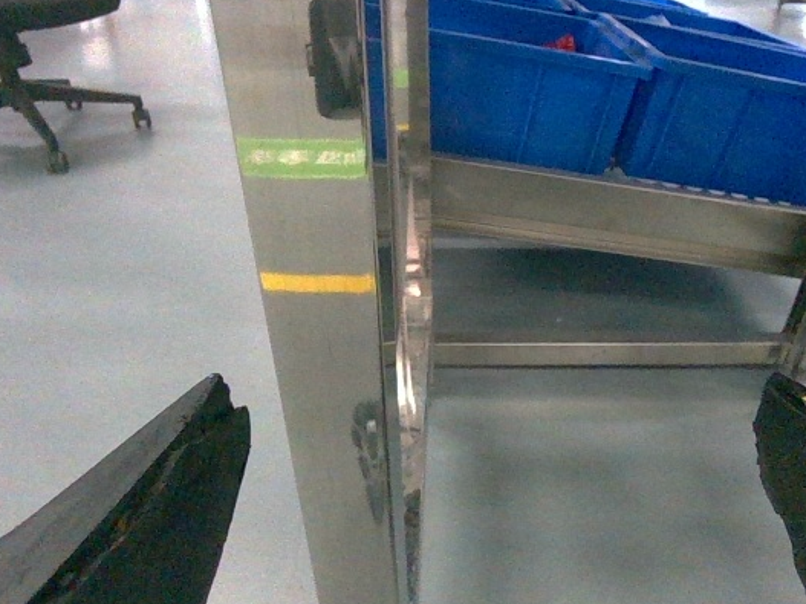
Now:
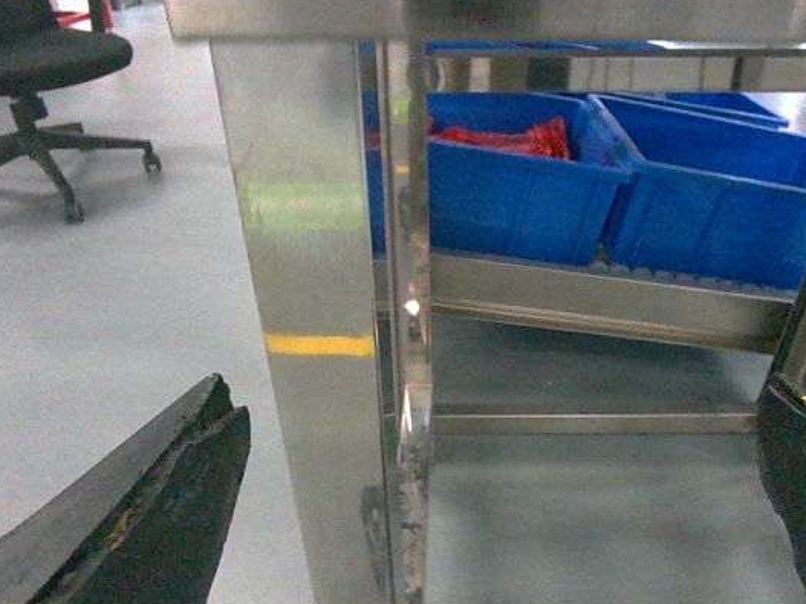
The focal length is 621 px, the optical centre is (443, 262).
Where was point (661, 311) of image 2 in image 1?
[681, 227]
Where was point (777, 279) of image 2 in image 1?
[805, 200]
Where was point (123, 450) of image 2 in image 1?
on the gripper
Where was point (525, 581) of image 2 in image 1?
[534, 511]
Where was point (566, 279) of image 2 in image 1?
[579, 187]
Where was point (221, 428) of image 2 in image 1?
on the gripper
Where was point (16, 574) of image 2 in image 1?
on the gripper
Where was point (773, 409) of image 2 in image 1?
on the gripper
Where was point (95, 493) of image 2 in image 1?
on the gripper
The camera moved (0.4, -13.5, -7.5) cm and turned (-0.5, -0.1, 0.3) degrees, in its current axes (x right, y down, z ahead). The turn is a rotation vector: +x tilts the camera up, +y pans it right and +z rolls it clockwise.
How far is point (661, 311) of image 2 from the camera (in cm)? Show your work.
Match in image 1: (681, 227)
Lens distortion: small
Corrected for the turn = (681, 227) rotated by (0.5, 0.1, -0.3) degrees = (682, 220)
Shift in y = 220 - 311 = -91 px
Pixels from centre = 220 - 262 = -42 px
Depth = (focal length · move down - pixels from centre · move ahead) / shift = (621 · (-13.5) - (-42) · (-7.5)) / (-91) = (-8383.5 - 315) / (-91) = -8698.5 / (-91) = 95.6 cm
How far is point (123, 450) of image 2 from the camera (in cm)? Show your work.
Match in image 1: it moves with the camera, so can't triangulate
Estimated depth ≈ 8.1 cm
